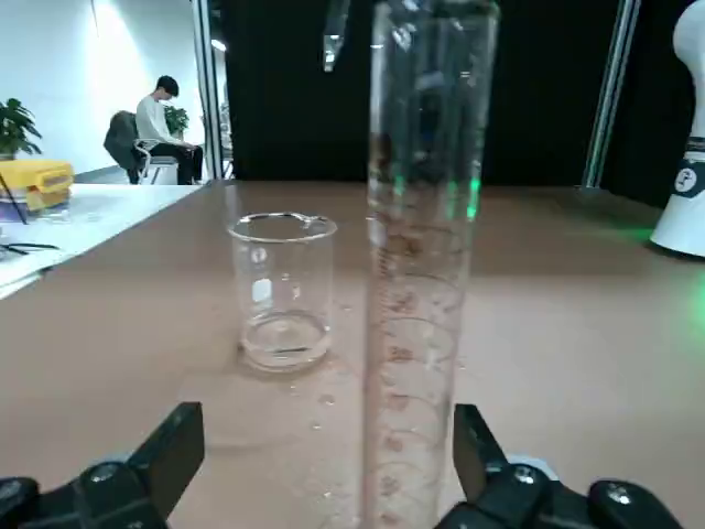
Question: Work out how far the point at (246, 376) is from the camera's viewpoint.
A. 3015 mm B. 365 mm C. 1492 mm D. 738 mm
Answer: B

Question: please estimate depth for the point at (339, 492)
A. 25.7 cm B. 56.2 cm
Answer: A

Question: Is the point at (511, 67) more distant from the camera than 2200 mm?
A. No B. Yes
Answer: A

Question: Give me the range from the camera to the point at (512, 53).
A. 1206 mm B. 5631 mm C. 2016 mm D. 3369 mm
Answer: A

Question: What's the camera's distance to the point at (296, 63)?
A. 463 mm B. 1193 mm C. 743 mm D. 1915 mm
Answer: B

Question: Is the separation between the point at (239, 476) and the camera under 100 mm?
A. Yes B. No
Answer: B

